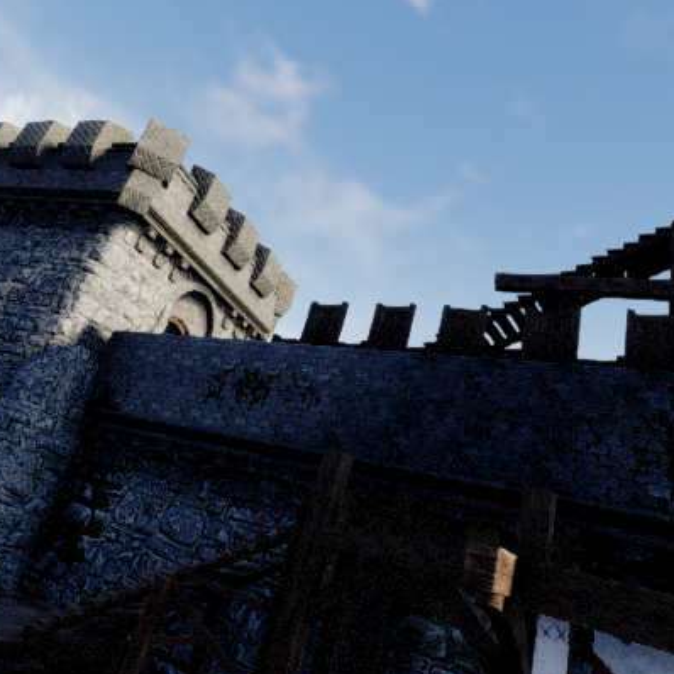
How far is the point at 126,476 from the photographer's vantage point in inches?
602

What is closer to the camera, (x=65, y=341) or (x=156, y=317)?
(x=65, y=341)

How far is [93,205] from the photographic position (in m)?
17.5

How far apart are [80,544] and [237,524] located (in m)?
4.97

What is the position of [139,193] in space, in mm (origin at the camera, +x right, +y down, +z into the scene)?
(-6260, -4620, 17180)

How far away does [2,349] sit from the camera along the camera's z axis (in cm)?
1647

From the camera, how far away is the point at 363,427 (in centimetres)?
1198

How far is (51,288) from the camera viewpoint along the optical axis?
17.0 m

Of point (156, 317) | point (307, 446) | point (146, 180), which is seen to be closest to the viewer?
point (307, 446)

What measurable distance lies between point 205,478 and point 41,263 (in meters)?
9.31

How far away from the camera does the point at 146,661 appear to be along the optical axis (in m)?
8.87

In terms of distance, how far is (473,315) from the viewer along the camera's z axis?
13.0 metres

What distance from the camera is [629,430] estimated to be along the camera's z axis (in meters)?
9.52

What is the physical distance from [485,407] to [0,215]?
18.1 metres

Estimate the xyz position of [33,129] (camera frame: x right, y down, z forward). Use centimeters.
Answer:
(-1093, -754, 1937)

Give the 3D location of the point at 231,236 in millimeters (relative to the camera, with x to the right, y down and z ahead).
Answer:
(-4196, -4104, 21577)

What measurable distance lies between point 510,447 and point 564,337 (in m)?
3.01

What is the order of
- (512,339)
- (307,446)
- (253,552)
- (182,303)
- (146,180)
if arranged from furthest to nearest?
1. (182,303)
2. (146,180)
3. (512,339)
4. (307,446)
5. (253,552)

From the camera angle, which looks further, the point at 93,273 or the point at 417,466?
the point at 93,273

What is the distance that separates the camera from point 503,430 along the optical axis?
10539 millimetres

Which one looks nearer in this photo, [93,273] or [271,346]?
[271,346]

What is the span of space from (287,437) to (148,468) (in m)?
4.64

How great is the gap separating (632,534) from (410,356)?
530 centimetres
